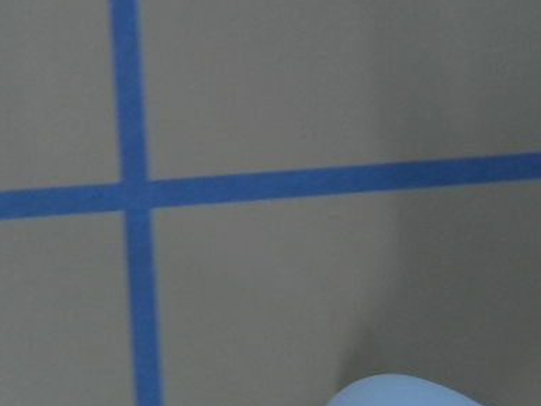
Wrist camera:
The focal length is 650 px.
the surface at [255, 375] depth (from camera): 23.8cm
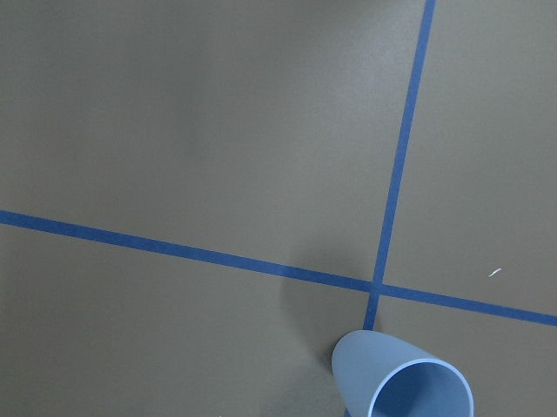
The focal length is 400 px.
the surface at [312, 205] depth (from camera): 35.7cm
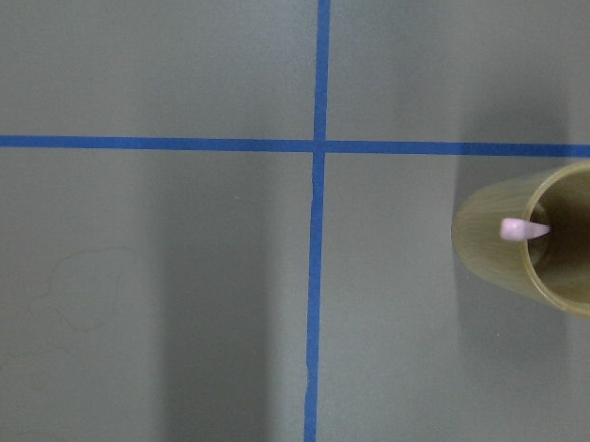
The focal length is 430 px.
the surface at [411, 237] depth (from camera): 35.1cm
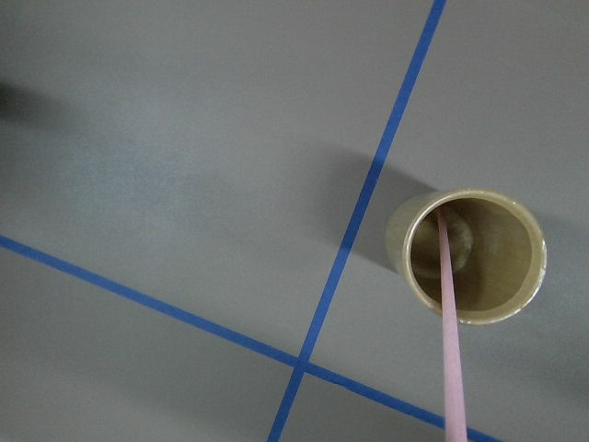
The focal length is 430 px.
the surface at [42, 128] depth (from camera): 40.9cm
